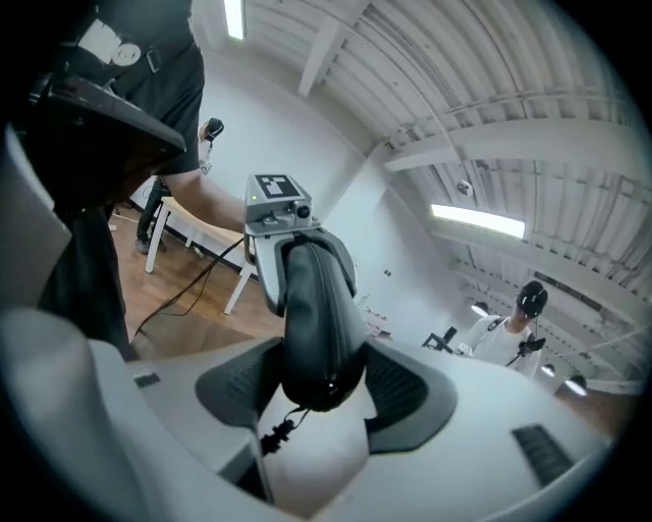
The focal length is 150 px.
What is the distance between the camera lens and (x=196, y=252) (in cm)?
200.9

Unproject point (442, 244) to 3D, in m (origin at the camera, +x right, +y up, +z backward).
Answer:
(2.958, 0.351, -3.317)

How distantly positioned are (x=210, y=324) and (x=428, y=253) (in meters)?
4.042

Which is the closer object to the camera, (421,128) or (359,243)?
(421,128)

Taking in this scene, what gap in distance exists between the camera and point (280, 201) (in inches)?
7.05

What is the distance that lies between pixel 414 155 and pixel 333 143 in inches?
48.04

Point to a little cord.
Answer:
(267,438)

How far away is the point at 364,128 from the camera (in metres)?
1.990

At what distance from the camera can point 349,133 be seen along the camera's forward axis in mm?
1982

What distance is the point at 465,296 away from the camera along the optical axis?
4369 mm

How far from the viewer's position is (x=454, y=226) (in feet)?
8.229

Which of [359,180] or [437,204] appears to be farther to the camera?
[359,180]

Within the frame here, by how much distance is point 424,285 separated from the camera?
3.559 m

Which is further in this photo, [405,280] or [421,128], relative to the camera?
[405,280]

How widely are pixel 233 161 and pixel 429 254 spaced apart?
4312mm

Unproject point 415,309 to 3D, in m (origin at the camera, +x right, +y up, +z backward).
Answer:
(2.456, -1.406, -3.740)

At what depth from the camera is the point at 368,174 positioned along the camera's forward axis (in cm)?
210.2

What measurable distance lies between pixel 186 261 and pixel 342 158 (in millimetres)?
2783
